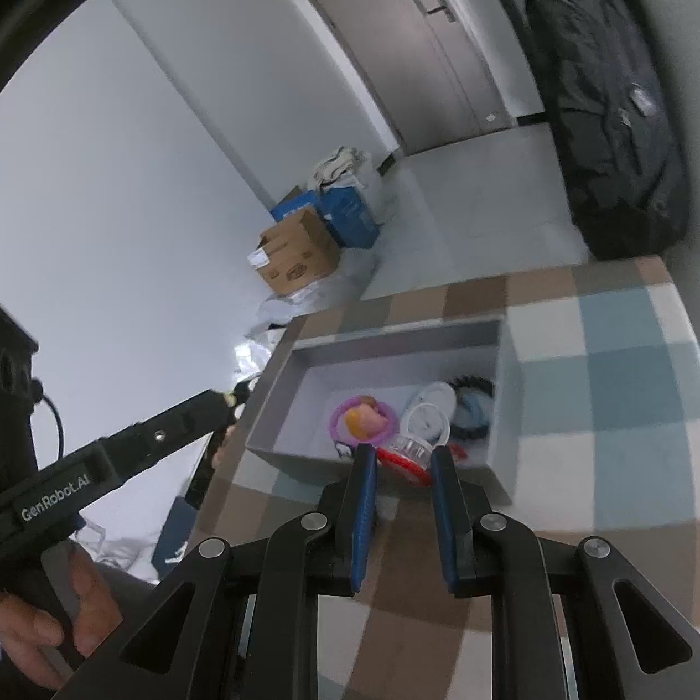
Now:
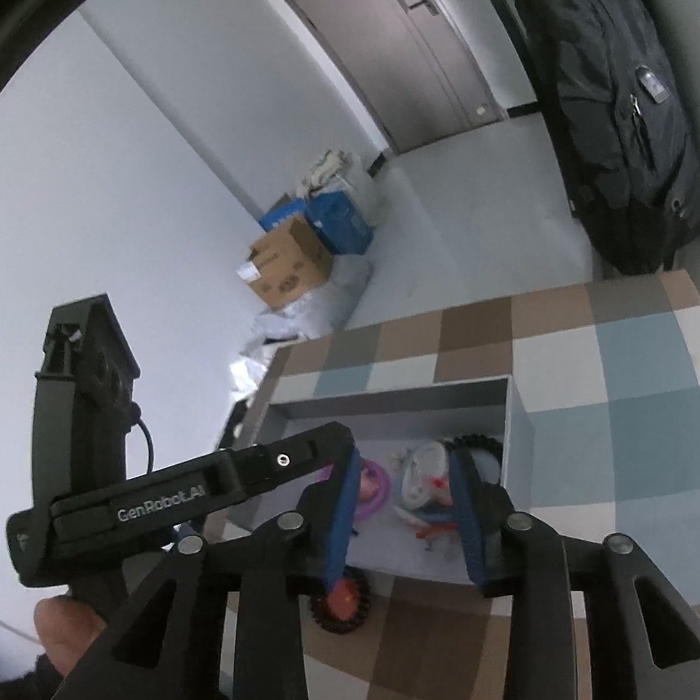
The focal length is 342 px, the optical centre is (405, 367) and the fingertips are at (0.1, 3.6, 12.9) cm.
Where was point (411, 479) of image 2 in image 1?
[419, 414]
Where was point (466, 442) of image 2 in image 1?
[465, 382]
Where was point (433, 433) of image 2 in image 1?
[437, 377]
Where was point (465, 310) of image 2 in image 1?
[466, 285]
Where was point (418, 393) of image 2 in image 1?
[428, 333]
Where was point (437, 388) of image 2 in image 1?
[444, 328]
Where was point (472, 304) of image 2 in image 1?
[473, 280]
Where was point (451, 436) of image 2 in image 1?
[453, 376]
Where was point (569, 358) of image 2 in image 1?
[554, 321]
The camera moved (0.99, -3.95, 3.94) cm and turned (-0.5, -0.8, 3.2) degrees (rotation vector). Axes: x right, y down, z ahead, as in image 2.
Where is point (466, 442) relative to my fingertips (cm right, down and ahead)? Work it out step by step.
Match in image 1: (465, 382)
Lens distortion: small
With the camera's turn undone = (465, 382) rotated by (0.5, 0.8, -3.2) degrees = (471, 376)
Shift in y = 376 − 442 = -66 px
Pixels from centre = 376 − 367 = 9 px
Depth = (focal length × move down − pixels from centre × move ahead) ÷ shift = (342 × (-3.95) − 9 × 3.94) ÷ (-66) = (-1350.9 − 35.46) ÷ (-66) = -1386.36 ÷ (-66) = 21.0 cm
Right of the camera ≈ 3.9 cm
Down from the camera ≈ 4.8 cm
Offset = (right, down, depth) − fingertips = (3.9, 4.8, 21.0) − (0.1, 3.6, 12.9) = (3.8, 1.2, 8.1) cm
Would the fingertips close on that exact spot? no
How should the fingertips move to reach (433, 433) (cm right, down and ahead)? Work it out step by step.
Match in image 1: (437, 377)
Lens distortion: small
With the camera's turn undone = (437, 377) rotated by (0.5, 0.8, -3.2) degrees = (442, 372)
Shift in y = 372 − 433 = -61 px
Pixels from centre = 372 − 367 = 5 px
Depth = (focal length × move down − pixels from centre × move ahead) ÷ shift = (342 × (-3.95) − 5 × 3.94) ÷ (-61) = (-1350.9 − 19.7) ÷ (-61) = -1370.6 ÷ (-61) = 22.5 cm
Right of the camera = (x − centre x) × depth ÷ focal length = (433 − 405) × 22.5 ÷ 342 = 1.8 cm
Down from the camera = (y − centre y) × depth ÷ focal length = (433 − 367) × 22.5 ÷ 342 = 4.3 cm
Offset = (right, down, depth) − fingertips = (1.8, 4.3, 22.5) − (0.1, 3.6, 12.9) = (1.7, 0.7, 9.6) cm
Would the fingertips close on that exact spot? no
